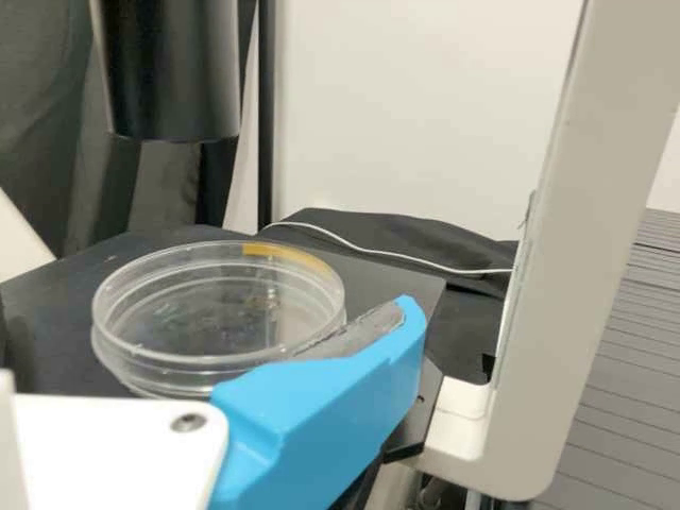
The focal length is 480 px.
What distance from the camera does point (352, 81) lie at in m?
0.88

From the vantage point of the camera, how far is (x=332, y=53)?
88.0 cm
